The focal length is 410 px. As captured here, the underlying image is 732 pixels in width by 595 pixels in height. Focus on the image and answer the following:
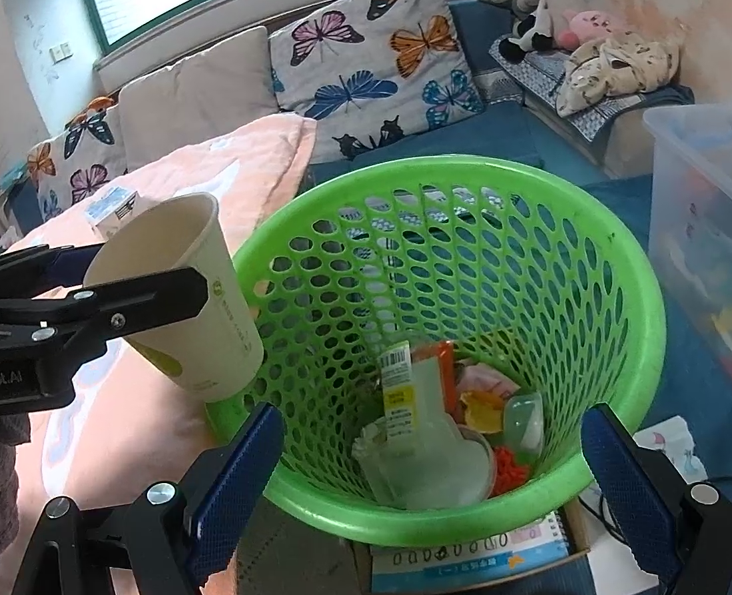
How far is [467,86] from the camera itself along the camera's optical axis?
3.573 ft

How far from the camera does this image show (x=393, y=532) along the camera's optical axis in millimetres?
144

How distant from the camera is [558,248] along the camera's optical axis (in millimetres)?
276

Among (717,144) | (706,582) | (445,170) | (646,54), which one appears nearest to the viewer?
(706,582)

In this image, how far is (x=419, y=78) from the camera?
1045 millimetres

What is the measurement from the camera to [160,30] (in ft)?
5.079

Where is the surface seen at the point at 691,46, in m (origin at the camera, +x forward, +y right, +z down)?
(0.522, 0.641, -0.530)

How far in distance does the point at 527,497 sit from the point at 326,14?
1237 millimetres

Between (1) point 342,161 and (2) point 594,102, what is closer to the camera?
(2) point 594,102

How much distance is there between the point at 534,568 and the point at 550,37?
1.142 m

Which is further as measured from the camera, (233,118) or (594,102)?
(233,118)

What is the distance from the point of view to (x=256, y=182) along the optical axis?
402mm

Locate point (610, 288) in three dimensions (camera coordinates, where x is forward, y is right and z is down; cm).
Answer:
(22.4, 15.2, -0.6)

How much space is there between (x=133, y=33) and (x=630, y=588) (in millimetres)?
2667

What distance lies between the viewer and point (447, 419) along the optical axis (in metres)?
0.358

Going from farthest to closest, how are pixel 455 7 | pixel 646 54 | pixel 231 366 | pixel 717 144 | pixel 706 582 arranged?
pixel 455 7 > pixel 646 54 > pixel 717 144 > pixel 231 366 > pixel 706 582

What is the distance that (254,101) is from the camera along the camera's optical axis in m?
1.094

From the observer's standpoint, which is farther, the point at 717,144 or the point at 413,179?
the point at 717,144

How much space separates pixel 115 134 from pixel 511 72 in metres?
1.309

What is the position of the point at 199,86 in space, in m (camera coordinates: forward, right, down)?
(1.065, -0.533, -0.629)

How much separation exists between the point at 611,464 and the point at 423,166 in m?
0.264

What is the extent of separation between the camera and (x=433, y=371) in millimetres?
376

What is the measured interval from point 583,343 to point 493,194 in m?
0.132
